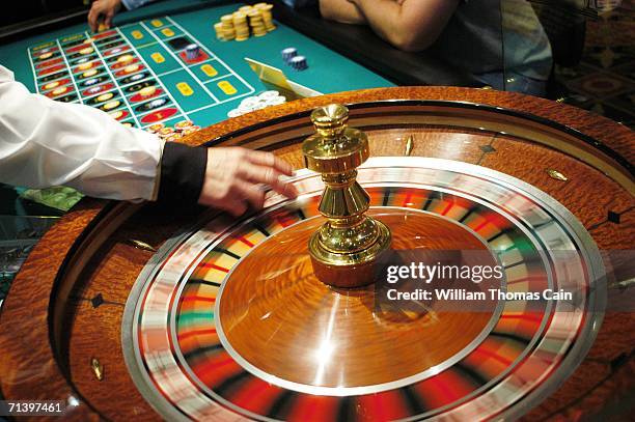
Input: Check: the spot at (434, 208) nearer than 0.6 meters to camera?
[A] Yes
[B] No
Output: [B] No
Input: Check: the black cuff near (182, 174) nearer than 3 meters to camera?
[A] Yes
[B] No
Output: [A] Yes
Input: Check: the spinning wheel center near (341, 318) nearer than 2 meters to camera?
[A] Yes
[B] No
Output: [A] Yes
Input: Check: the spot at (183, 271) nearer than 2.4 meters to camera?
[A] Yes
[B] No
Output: [A] Yes
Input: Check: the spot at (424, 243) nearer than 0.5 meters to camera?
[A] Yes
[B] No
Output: [B] No
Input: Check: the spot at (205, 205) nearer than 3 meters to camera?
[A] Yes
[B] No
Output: [A] Yes
